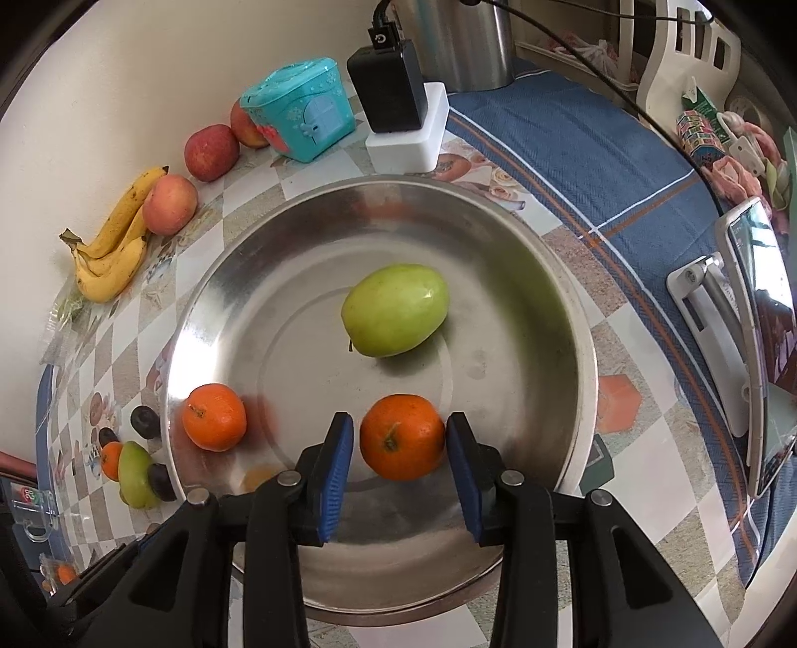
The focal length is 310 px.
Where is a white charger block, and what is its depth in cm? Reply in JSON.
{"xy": [408, 151], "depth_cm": 18.6}
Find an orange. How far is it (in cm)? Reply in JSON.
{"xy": [402, 432], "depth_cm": 10.8}
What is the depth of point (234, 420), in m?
0.15
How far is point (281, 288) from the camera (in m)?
0.19
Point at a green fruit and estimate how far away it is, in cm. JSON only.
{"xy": [397, 307], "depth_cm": 12.7}
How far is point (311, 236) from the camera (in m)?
0.18
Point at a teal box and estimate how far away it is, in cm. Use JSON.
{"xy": [300, 108], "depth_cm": 18.9}
